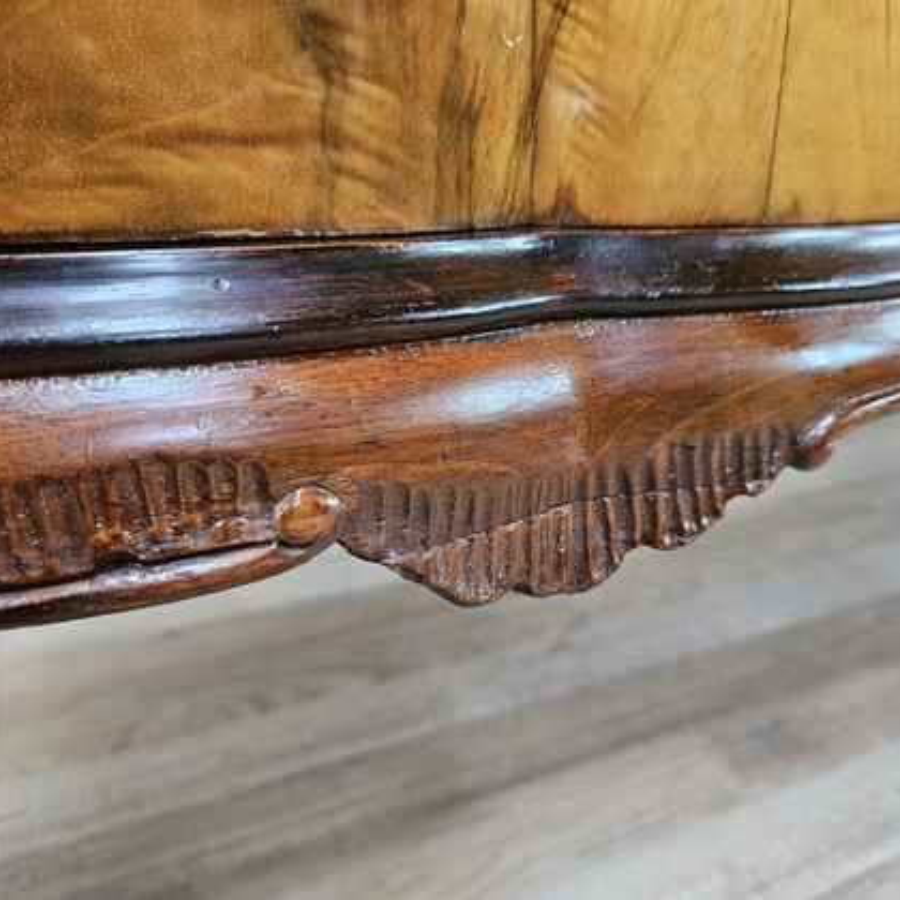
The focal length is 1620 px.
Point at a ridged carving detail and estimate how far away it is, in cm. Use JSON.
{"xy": [564, 517], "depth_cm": 41.3}
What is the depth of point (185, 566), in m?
0.36
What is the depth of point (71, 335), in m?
0.34
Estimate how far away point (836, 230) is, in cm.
44.0
